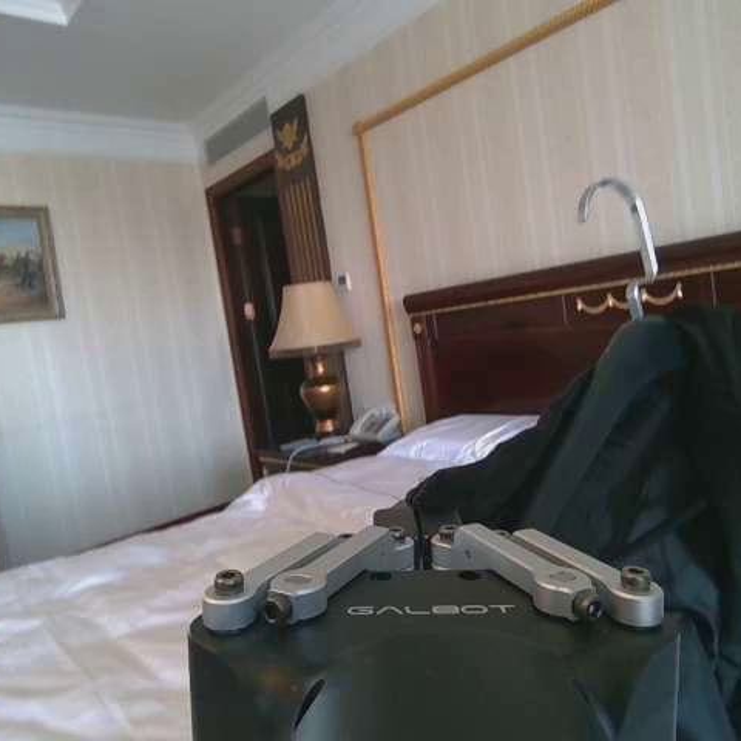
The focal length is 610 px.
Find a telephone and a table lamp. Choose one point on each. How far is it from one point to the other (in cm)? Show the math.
Telephone: at (378, 425), depth ≈ 266.5 cm
Table lamp: at (312, 324), depth ≈ 276.3 cm
Offset across the image ≈ 54.0 cm
Depth offset = 276.3 - 266.5 = 9.8 cm
Distance = √(offset across the image² + depth offset²) = √(54.0² + 9.8²) = 54.9 cm
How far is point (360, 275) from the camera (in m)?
2.95
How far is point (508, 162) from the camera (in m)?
2.22
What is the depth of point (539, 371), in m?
2.22
